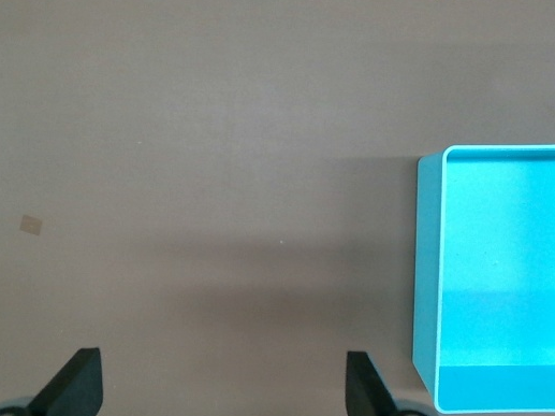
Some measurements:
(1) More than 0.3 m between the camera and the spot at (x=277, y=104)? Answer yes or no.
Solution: yes
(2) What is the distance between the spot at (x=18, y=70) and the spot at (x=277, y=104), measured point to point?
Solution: around 0.356 m
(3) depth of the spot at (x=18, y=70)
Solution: around 0.545 m
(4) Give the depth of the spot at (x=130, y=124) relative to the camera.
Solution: around 0.558 m
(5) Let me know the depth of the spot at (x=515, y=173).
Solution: around 0.585 m
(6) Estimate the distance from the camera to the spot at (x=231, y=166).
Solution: around 0.569 m
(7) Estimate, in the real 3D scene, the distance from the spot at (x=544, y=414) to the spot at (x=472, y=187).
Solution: around 0.355 m
